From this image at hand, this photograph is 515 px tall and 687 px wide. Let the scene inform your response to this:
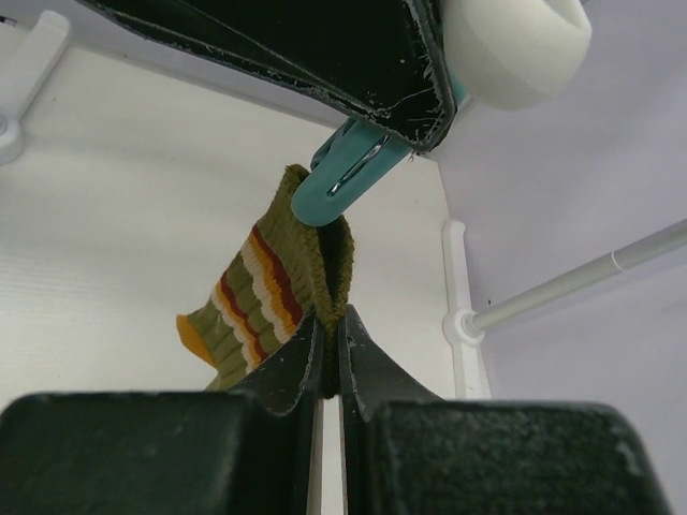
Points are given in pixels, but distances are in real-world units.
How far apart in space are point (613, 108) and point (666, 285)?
22.3cm

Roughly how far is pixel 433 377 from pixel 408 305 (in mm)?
104

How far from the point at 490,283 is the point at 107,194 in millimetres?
524

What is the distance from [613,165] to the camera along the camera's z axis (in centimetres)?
49.6

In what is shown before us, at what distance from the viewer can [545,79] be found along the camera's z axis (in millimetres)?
71

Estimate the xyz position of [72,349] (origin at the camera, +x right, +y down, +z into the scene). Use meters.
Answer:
(-0.247, 0.081, 0.379)

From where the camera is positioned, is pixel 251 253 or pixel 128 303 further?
pixel 128 303

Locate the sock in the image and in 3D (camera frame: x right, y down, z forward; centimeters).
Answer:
[268,290], at (-3.1, 1.2, 17.3)

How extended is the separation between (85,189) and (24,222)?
67 mm

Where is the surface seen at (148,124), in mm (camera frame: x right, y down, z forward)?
(-241, -168, 516)

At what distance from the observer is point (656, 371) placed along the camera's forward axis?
43.4 cm

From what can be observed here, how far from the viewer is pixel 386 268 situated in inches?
24.12

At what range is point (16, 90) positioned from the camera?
437 mm

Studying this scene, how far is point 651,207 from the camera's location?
45.4cm

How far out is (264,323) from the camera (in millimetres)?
183

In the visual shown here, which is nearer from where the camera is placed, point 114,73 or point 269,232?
point 269,232

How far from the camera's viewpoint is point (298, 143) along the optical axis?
0.633m

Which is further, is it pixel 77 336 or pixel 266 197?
pixel 266 197

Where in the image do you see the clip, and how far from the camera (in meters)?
[338, 182], 0.115 meters
